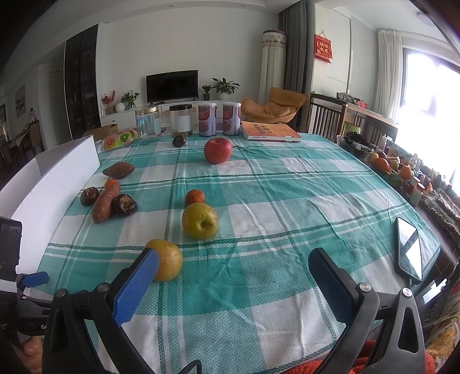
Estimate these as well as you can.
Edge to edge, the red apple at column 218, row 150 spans 6.7 cm.
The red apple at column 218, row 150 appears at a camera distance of 39.7 cm.
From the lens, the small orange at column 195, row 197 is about 28.0 cm away.
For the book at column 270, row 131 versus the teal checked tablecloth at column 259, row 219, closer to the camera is the teal checked tablecloth.
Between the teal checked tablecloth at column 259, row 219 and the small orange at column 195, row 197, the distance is 10.7 cm.
